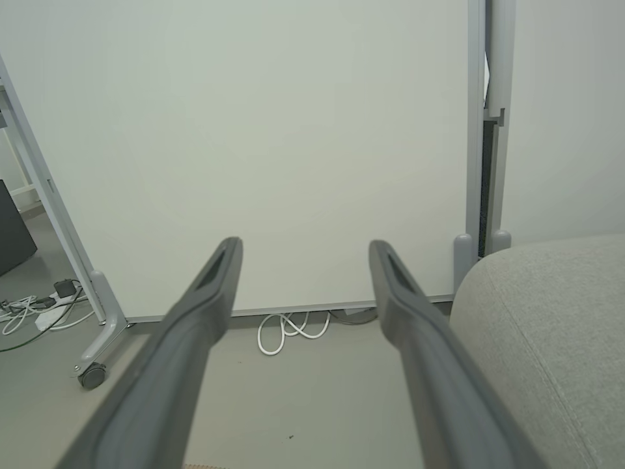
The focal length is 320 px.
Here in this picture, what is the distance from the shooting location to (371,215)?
72.6 centimetres

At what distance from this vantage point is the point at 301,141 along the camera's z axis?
0.67 meters

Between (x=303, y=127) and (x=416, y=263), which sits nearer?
(x=303, y=127)

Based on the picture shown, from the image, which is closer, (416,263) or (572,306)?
(572,306)

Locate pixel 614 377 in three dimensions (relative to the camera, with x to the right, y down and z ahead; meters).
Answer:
(0.235, 0.111, 0.239)

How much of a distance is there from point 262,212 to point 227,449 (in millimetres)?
491

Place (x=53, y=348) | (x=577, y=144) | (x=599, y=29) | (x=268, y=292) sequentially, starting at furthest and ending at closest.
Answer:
(x=53, y=348), (x=268, y=292), (x=577, y=144), (x=599, y=29)

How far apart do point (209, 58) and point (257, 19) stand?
11.9 cm

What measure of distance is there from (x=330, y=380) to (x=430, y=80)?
0.66m

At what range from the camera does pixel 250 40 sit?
0.60 meters

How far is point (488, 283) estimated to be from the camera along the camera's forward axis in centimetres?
41.4

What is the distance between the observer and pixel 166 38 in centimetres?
60.8

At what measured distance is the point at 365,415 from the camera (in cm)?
62.7

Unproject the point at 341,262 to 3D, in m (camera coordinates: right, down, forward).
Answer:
(0.069, 0.070, 0.784)

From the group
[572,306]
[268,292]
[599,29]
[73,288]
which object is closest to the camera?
[572,306]

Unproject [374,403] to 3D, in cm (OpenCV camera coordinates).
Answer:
(12.4, 34.5, 64.8)

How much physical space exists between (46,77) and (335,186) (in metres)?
0.67

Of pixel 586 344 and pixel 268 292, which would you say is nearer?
pixel 586 344

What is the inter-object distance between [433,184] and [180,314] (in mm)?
685

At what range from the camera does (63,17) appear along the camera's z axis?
60.7 centimetres

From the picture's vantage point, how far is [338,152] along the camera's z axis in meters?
0.67

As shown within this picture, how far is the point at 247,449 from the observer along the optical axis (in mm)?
599

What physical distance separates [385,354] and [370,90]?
58.6 cm
